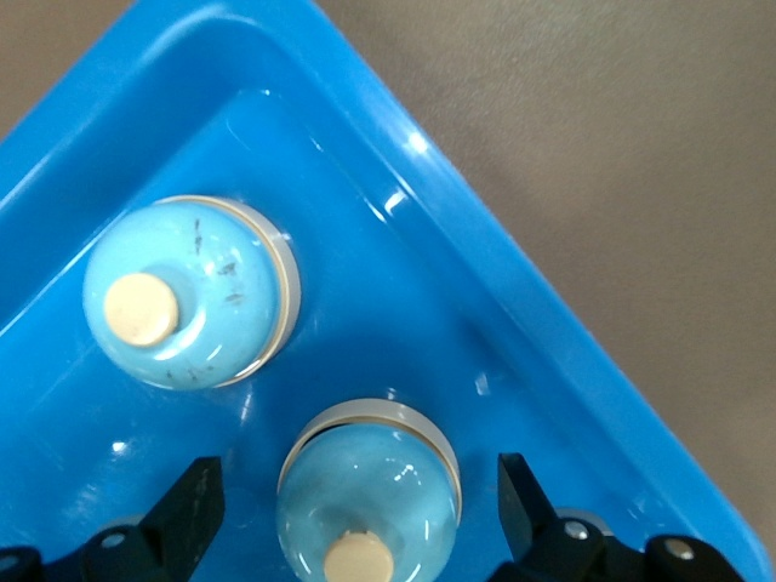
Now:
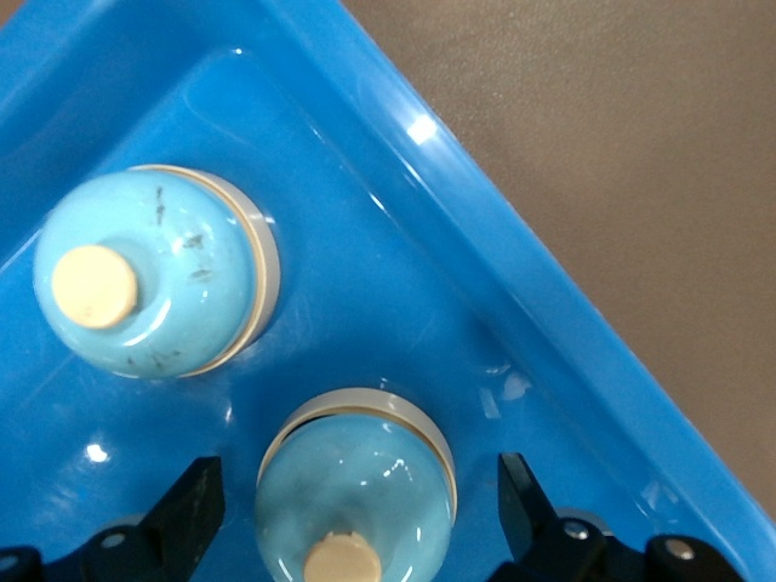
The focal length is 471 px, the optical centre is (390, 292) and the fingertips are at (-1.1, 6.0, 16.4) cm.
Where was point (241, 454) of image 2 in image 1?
[263, 457]
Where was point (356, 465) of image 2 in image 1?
[370, 470]
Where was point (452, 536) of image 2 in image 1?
[457, 535]
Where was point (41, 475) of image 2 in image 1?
[74, 472]
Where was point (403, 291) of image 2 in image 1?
[409, 305]
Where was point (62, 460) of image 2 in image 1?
[94, 458]
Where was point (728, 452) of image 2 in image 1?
[712, 459]
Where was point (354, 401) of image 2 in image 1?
[367, 412]
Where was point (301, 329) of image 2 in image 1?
[319, 342]
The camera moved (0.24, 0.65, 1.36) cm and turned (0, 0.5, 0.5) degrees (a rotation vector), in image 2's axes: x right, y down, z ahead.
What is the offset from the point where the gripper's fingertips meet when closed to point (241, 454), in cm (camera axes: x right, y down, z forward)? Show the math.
Same point in image 1: (263, 457)
Lens distortion: small
Without the rotation = (263, 457) rotated by (0, -0.5, -0.5) degrees = (260, 459)
Shift in x = 260 - 241 = 19 px
Pixels from centre = 260 - 390 = -130 px
Depth = (focal length * move right - pixels from centre * move ahead) / shift = (471 * 0.24 - (-130) * 1.36) / 19 = (113.04 - (-176.8)) / 19 = 289.84 / 19 = 15.3 cm
Right of the camera = (x - centre x) * depth / focal length = (241 - 390) * 15.3 / 471 = -4.8 cm
Down from the camera = (y - centre y) * depth / focal length = (454 - 292) * 15.3 / 471 = 5.3 cm
Offset = (right, down, depth) - fingertips = (-4.8, 5.3, 15.3) - (-1.1, 6.0, 16.4) = (-3.7, -0.7, -1.1) cm
Is that point where the fingertips would close? maybe
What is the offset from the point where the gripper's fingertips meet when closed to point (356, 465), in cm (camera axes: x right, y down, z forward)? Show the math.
Same point in image 1: (370, 470)
Lens distortion: small
Without the rotation = (370, 470) rotated by (0, -0.5, -0.5) degrees = (367, 470)
Shift in x = 367 - 356 = 11 px
Pixels from centre = 367 - 390 = -23 px
Depth = (focal length * move right - pixels from centre * move ahead) / shift = (471 * 0.24 - (-23) * 1.36) / 11 = (113.04 - (-31.28)) / 11 = 144.32 / 11 = 13.1 cm
Right of the camera = (x - centre x) * depth / focal length = (356 - 390) * 13.1 / 471 = -0.9 cm
Down from the camera = (y - centre y) * depth / focal length = (465 - 292) * 13.1 / 471 = 4.8 cm
Offset = (right, down, depth) - fingertips = (-0.9, 4.8, 13.1) - (-1.1, 6.0, 16.4) = (0.2, -1.2, -3.3) cm
Is that point where the fingertips would close? maybe
